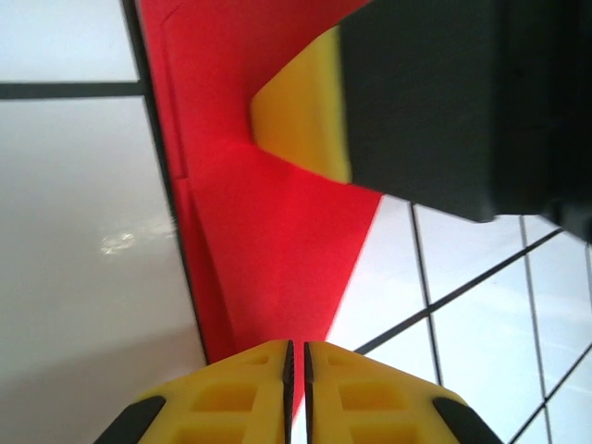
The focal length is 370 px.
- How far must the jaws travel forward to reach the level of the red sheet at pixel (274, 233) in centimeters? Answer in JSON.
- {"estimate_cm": 4}
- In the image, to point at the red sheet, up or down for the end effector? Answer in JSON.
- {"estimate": "up"}
